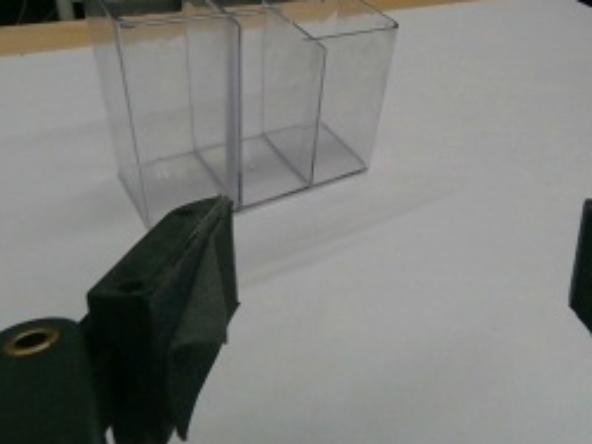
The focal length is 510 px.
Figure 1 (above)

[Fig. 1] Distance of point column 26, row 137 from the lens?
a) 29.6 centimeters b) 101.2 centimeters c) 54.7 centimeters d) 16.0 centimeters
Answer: a
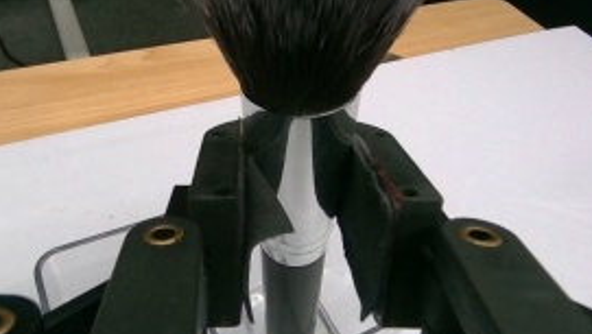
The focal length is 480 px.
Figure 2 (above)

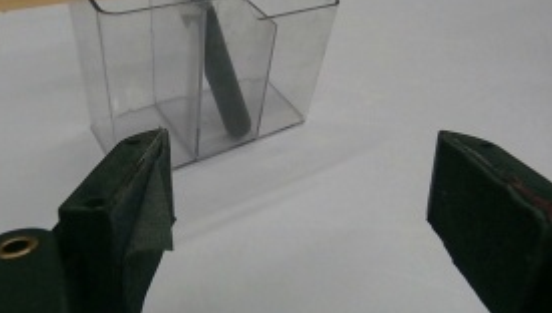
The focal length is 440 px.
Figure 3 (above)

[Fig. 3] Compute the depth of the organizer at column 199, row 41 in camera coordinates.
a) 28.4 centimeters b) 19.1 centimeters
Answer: b
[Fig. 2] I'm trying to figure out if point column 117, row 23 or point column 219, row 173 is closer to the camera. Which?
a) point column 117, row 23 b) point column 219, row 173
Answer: b
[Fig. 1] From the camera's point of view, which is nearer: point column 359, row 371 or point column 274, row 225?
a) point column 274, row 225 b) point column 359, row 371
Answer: b
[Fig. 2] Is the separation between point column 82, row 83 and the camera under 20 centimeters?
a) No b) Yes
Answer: a
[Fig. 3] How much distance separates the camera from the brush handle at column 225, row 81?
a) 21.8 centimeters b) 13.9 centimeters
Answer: a
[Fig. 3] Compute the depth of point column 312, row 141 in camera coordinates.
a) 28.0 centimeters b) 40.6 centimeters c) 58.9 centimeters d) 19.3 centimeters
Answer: a
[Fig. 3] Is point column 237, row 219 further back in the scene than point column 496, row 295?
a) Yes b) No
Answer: a
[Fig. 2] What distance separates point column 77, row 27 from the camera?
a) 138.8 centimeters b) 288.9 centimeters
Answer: a
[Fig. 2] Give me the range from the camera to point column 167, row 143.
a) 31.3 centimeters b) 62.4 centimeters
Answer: a
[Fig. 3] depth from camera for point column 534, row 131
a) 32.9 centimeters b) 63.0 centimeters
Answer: a
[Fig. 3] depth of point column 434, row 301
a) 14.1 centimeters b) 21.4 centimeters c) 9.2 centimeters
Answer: b
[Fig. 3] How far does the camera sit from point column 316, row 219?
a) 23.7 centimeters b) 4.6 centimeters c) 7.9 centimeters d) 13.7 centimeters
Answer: a
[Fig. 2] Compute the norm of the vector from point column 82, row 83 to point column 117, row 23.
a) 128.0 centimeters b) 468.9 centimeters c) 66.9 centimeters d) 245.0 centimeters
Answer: a
